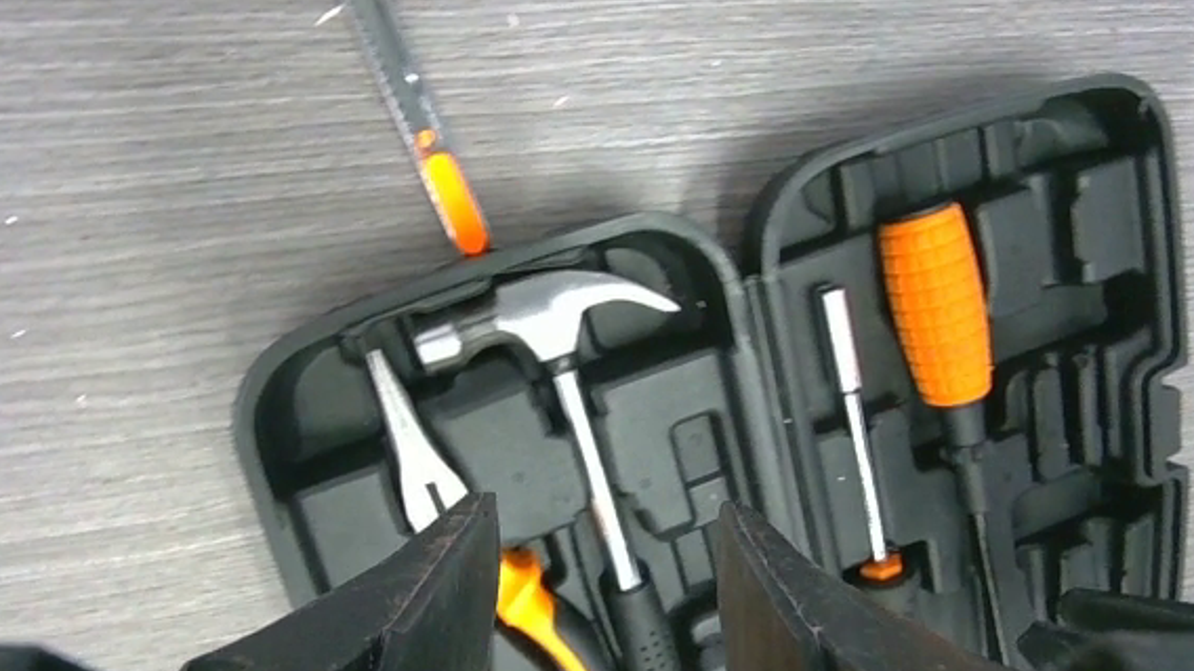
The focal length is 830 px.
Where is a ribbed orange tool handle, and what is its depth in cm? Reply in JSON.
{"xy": [936, 291], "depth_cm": 25.2}
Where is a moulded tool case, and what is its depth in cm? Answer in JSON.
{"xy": [715, 407], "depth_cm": 24.8}
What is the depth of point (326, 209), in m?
0.228
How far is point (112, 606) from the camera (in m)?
0.245
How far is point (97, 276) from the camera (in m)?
0.218
